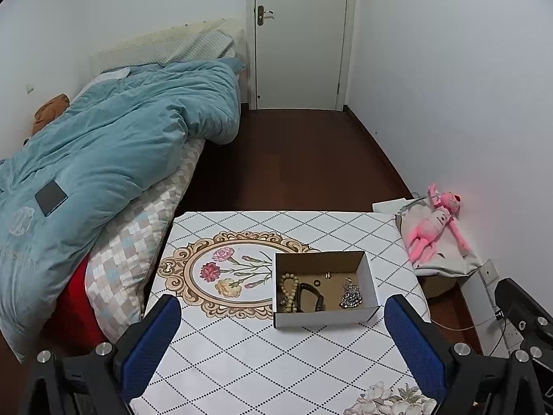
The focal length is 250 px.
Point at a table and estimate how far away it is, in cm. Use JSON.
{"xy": [259, 373], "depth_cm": 35.9}
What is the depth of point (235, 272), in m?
0.500
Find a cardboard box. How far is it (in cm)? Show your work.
Pixel: (326, 289)
Endpoints: (324, 251), (327, 326)
Apparent span = √((327 − 324)² + (326 − 251)²) = 75 px
Real span ≈ 13.8 cm
Distance = focal length × real span / apparent span = 250 × 13.8 / 75 = 46.0 cm
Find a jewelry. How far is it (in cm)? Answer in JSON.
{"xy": [350, 296], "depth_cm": 46.0}
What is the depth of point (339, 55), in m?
1.850
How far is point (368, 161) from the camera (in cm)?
163.4
